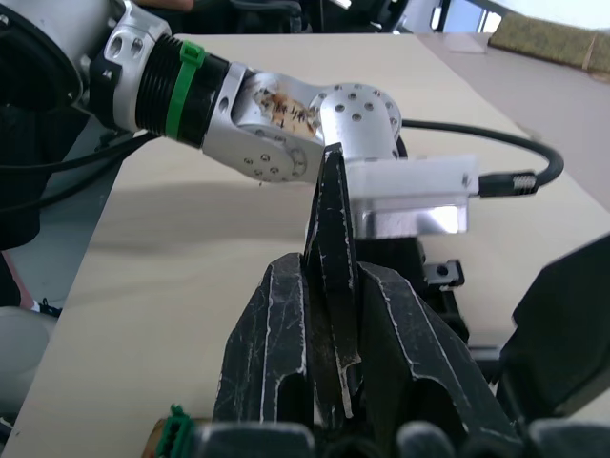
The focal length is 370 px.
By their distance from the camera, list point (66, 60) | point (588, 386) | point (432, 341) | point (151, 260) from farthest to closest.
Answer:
point (151, 260) > point (66, 60) > point (588, 386) > point (432, 341)

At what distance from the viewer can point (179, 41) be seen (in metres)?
0.207

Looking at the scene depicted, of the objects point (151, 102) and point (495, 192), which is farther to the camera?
point (151, 102)

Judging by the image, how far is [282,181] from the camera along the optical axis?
23.5 centimetres

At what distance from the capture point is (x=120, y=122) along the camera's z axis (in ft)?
0.706

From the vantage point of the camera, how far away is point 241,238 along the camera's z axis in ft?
0.836

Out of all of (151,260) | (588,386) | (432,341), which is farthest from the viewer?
(151,260)

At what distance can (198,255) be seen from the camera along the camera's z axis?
24.2 cm

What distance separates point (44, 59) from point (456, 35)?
599 mm

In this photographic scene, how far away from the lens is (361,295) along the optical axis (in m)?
0.083

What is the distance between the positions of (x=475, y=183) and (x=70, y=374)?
0.199m

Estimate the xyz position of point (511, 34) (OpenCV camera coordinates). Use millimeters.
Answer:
(303, -285, 565)

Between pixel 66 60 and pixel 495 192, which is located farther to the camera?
pixel 66 60

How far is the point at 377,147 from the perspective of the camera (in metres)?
0.194

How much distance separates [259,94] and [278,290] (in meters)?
0.163

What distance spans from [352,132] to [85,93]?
14.5cm

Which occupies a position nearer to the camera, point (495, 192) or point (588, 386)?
point (588, 386)

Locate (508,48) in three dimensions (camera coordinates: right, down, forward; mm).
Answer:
(296, -262, 559)

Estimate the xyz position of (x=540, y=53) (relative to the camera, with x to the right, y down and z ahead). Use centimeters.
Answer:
(32.9, -24.3, 53.5)

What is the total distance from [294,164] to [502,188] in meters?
0.122

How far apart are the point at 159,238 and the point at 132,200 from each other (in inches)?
1.94

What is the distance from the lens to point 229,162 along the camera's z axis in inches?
9.01

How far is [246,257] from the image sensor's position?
24.2cm
